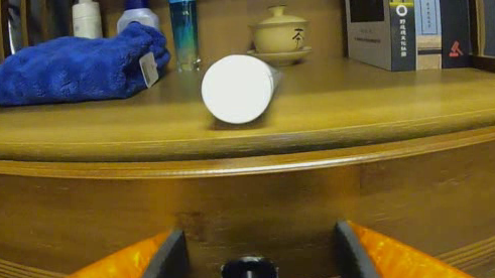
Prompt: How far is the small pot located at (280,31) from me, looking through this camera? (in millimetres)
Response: 422 mm.

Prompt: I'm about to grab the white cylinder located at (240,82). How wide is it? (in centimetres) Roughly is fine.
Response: 4 cm.

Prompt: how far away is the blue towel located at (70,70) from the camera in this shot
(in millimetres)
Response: 272 mm.

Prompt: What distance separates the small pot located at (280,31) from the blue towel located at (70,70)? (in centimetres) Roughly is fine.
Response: 26 cm.

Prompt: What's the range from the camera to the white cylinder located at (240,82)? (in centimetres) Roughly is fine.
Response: 17 cm.

